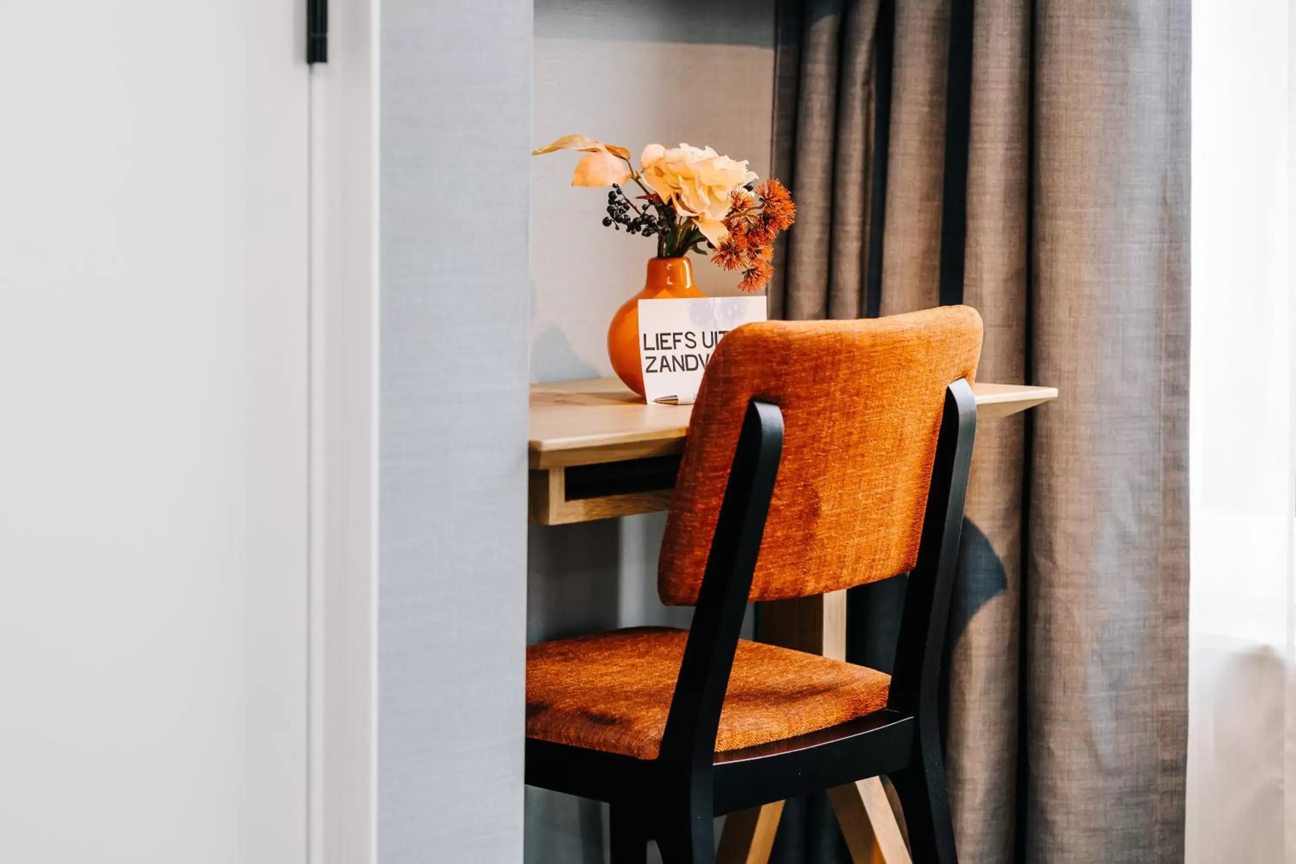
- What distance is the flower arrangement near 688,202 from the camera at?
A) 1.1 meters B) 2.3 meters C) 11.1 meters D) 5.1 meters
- B
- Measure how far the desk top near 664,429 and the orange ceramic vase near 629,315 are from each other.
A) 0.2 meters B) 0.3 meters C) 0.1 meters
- B
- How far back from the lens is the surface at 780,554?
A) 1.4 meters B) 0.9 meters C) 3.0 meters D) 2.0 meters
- D
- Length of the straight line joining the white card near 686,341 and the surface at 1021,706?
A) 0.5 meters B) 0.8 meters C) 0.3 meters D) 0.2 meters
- B
